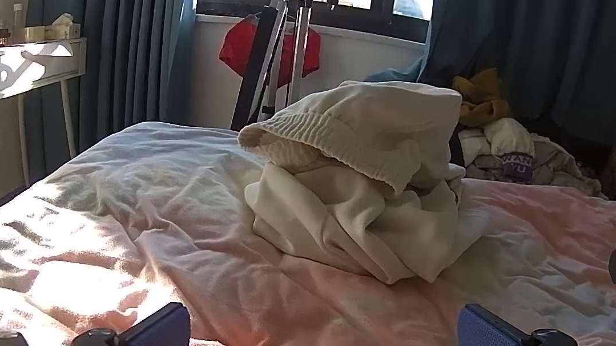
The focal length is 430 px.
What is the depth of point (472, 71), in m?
1.556
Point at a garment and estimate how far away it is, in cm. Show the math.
Position in the image: (357, 190)
Opposite edges: (346, 83), (362, 273)
Apparent size = sqrt((362 - 346)**2 + (273 - 83)**2) = 191 px
Real size ~ 21.3 cm
Distance from the camera = focal length * real size / apparent size = 430 * 21.3 / 191 = 48.0 cm
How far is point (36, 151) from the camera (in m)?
1.724
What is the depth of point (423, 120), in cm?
49.3
